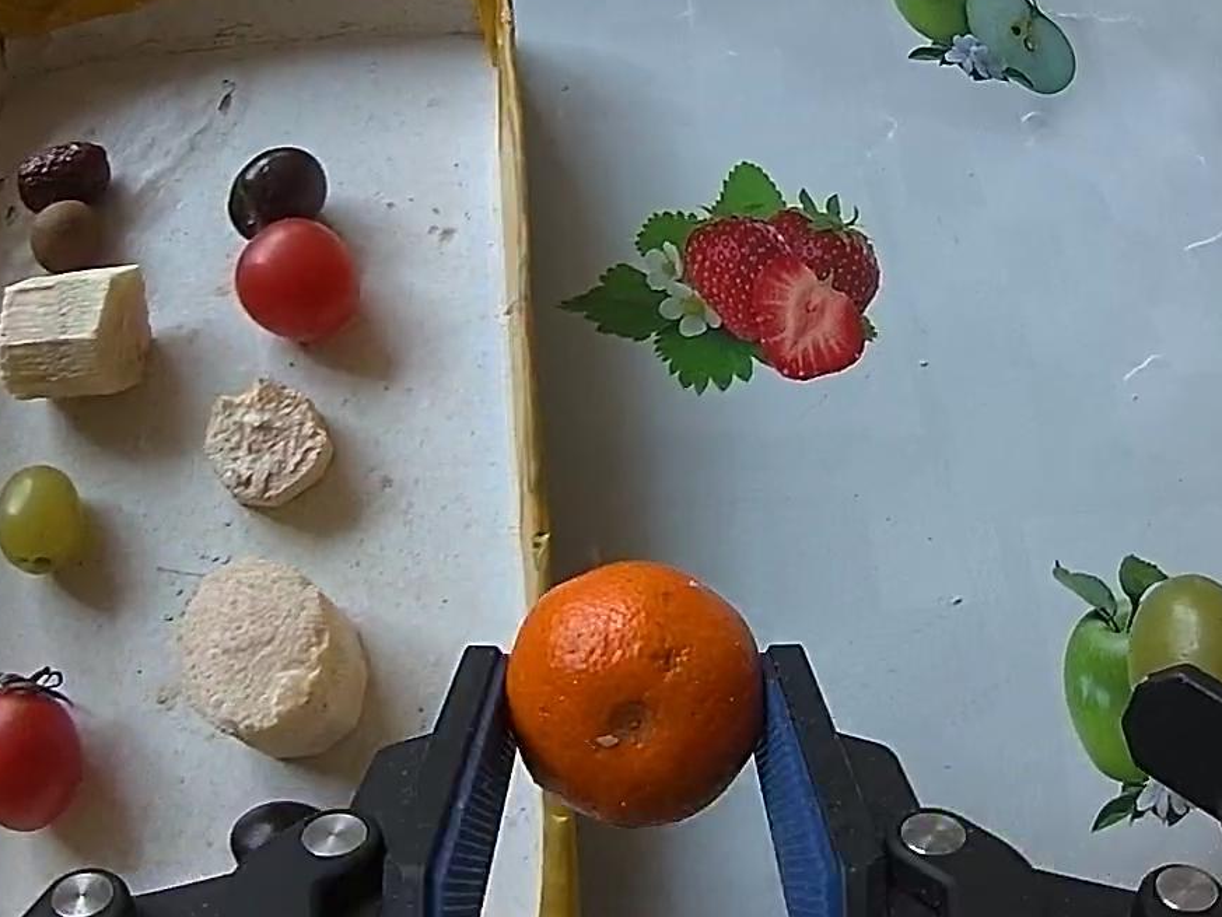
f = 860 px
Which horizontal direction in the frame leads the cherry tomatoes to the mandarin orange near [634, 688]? Right.
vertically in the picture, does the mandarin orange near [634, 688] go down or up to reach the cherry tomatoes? Up.
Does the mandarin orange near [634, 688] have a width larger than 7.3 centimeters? No.
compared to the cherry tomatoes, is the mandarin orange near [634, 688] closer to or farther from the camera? Closer.
